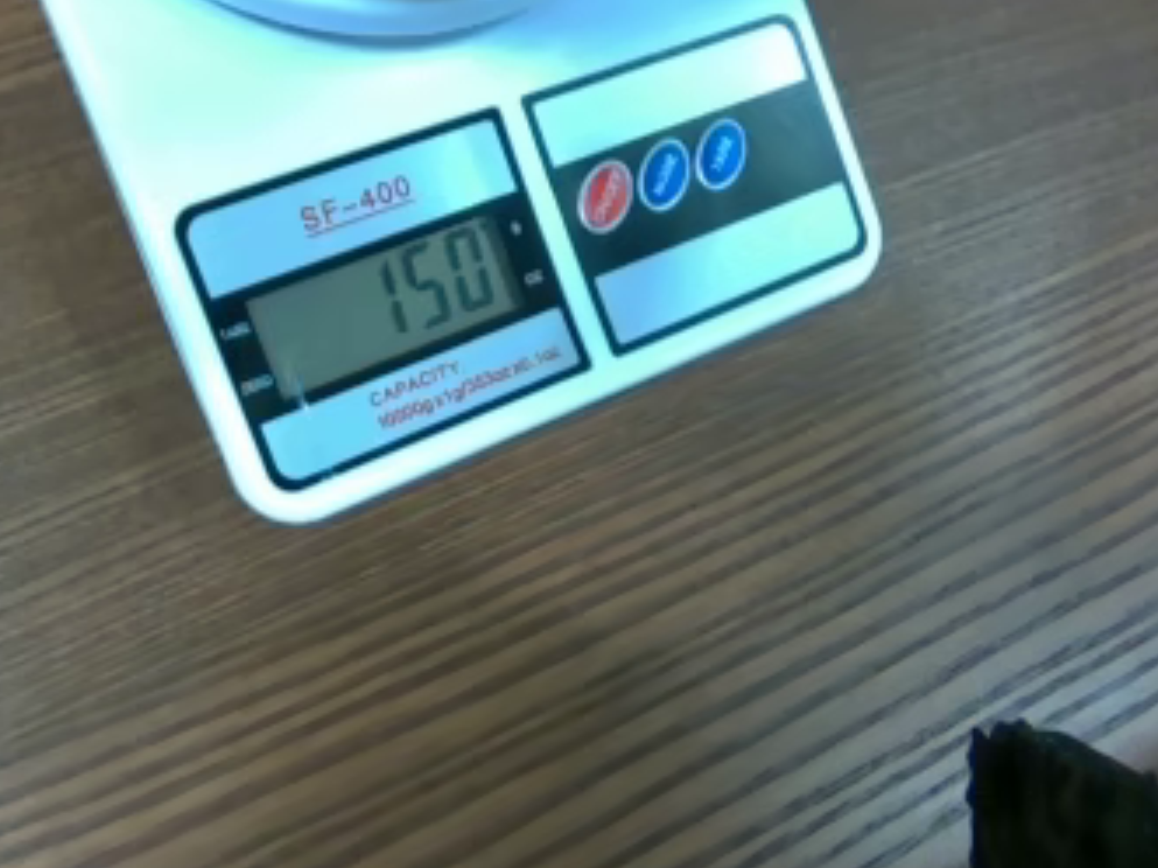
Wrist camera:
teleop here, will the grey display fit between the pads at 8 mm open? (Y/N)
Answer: N
